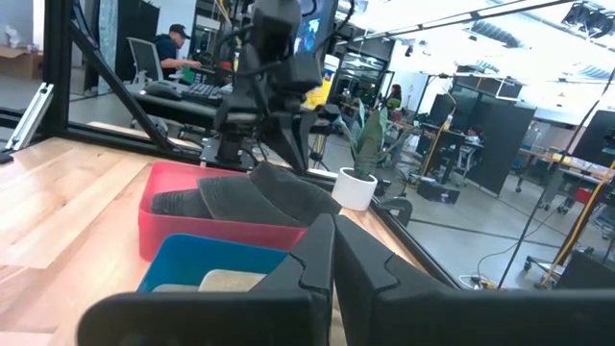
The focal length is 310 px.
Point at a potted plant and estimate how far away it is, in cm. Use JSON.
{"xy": [356, 183], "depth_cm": 71.5}
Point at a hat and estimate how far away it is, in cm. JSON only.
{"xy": [267, 197], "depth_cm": 39.9}
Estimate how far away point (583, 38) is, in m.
3.816
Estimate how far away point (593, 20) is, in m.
3.578
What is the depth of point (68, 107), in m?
0.664
